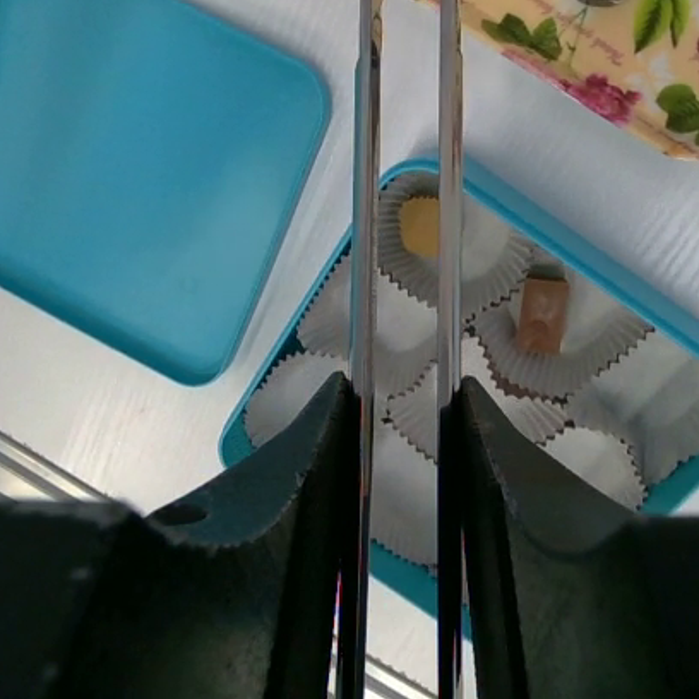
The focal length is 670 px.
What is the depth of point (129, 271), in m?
0.367
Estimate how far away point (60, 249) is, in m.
0.371
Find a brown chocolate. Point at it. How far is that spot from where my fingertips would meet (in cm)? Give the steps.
Where the fingertips would meet: at (404, 385), depth: about 14.9 cm
Brown chocolate: at (542, 326), depth: about 31.3 cm
Ahead = object depth - fingertip depth = 31.3 - 14.9 = 16.4 cm
Right of the fingertips: about 6.1 cm
Down from the fingertips: about -0.8 cm
Total distance = sqrt(ahead^2 + right^2 + down^2) = sqrt(16.4^2 + 6.1^2 + (-0.8)^2) = 17.5 cm
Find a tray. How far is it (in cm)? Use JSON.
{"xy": [682, 55], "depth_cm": 28.2}
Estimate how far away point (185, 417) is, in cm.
39.0
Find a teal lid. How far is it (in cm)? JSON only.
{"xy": [134, 143], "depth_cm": 34.4}
